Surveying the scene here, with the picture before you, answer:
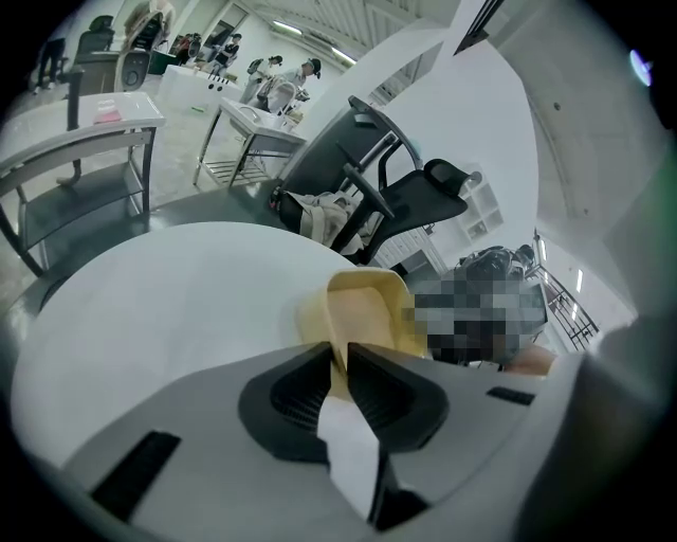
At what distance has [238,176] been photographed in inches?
47.30

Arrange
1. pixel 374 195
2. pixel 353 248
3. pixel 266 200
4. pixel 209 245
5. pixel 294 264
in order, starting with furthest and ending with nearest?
pixel 266 200
pixel 353 248
pixel 374 195
pixel 294 264
pixel 209 245

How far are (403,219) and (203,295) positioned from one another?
0.80 meters

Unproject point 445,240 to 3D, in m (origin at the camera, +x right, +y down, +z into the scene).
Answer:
(1.672, -0.421, 2.182)

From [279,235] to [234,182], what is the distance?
4.312 ft

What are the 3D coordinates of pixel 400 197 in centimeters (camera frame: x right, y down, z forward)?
(35.9, -40.6, 83.9)

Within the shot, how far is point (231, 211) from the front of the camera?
89.9 centimetres

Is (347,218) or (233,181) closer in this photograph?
(347,218)

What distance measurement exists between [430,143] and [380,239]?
77.88 inches

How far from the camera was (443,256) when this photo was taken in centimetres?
233.0

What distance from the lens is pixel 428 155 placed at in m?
1.69

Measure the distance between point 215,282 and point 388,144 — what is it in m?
1.17

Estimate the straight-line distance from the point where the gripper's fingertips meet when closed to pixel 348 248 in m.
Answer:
0.63

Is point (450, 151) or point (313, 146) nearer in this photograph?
point (313, 146)

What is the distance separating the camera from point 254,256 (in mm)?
150

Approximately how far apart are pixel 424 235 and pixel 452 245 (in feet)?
2.63

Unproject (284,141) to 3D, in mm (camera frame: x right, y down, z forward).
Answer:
(-429, -1013, 1043)

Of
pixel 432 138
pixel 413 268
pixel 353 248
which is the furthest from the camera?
pixel 413 268

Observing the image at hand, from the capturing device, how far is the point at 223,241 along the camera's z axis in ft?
0.44

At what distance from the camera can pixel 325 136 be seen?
90.3 centimetres

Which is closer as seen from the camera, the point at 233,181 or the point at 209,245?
the point at 209,245

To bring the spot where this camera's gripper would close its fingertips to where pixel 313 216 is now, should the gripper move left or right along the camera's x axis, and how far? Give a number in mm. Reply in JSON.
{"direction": "left", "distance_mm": 95}

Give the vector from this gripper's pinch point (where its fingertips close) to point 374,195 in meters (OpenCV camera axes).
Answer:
(0.108, -0.281, 0.358)

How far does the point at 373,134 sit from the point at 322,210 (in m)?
0.72

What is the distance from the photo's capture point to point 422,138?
5.267 feet

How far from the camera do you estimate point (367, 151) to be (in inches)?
35.06
